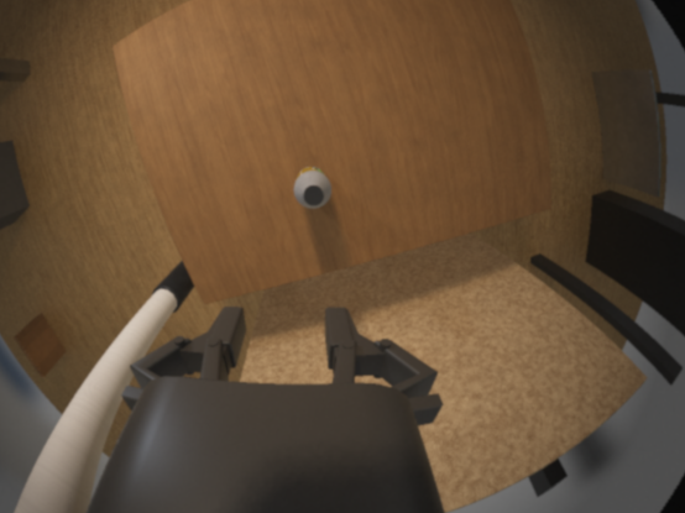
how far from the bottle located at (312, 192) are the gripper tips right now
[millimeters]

291

